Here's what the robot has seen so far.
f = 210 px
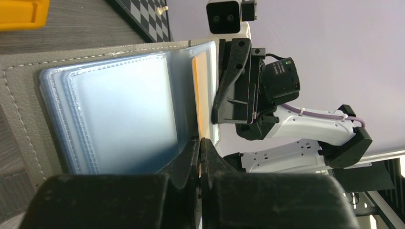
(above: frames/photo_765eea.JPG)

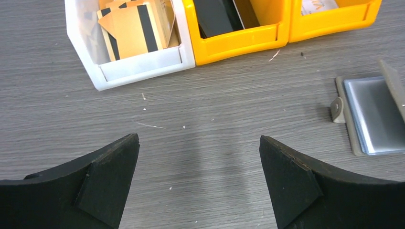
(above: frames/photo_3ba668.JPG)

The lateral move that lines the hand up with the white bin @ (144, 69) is 65 mm left.
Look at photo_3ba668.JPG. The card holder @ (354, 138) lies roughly 214 mm from the fingertips.
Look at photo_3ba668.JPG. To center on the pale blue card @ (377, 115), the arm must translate right.
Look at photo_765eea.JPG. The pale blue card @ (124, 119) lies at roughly 99 mm from the camera.
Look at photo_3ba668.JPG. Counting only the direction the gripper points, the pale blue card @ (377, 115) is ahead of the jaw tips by 74 mm.
